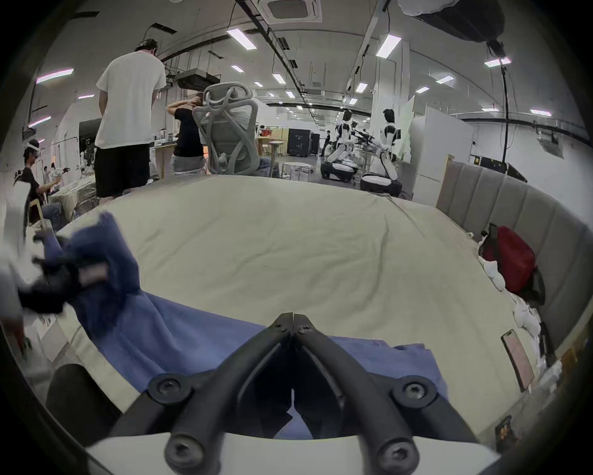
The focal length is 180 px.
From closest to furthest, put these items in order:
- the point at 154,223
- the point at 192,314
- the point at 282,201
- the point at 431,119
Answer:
the point at 192,314 < the point at 154,223 < the point at 282,201 < the point at 431,119

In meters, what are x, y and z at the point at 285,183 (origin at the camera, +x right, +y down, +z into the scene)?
(-0.060, -0.302, 0.965)

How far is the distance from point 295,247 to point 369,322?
23.6 centimetres

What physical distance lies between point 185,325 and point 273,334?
0.206 meters

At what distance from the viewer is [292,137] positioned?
678.1cm

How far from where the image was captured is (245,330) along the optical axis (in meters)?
0.217

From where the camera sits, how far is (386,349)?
0.638 ft

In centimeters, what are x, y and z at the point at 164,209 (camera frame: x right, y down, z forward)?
(-50.0, -10.5, 55.0)

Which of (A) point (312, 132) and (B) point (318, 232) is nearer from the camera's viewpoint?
(B) point (318, 232)

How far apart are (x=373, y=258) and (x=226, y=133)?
1.251 metres

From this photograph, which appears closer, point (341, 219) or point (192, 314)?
point (192, 314)

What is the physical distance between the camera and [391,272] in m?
0.360

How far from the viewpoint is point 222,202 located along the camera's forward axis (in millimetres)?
637

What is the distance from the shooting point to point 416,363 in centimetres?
16.8

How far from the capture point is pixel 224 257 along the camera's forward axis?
356 mm

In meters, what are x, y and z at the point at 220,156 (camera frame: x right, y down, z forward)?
(-0.568, -0.602, 1.160)

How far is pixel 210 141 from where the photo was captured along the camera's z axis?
1127 millimetres

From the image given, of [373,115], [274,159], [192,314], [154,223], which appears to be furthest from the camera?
[373,115]

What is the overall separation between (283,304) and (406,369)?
210 mm

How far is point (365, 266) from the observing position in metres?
0.372

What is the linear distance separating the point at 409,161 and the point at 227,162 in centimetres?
318.5

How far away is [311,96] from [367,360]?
8.831 m

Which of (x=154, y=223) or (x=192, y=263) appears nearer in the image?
(x=192, y=263)
